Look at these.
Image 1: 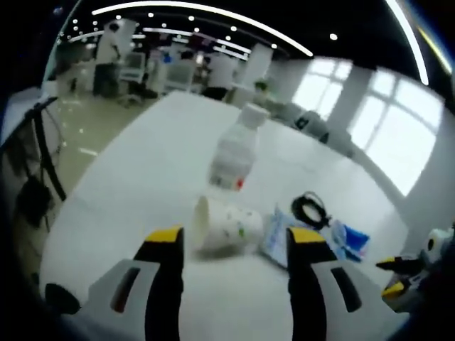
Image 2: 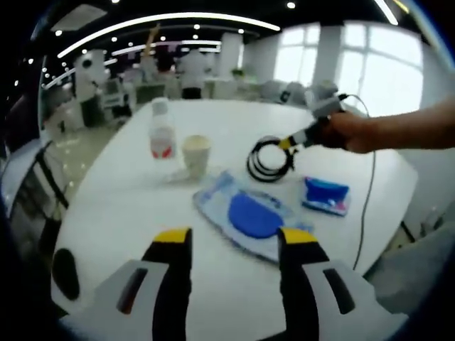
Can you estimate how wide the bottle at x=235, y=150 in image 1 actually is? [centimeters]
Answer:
4.7
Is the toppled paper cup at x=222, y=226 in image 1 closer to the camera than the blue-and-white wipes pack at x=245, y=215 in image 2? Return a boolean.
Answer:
True
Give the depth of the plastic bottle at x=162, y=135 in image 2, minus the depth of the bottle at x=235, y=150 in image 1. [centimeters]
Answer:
7.0
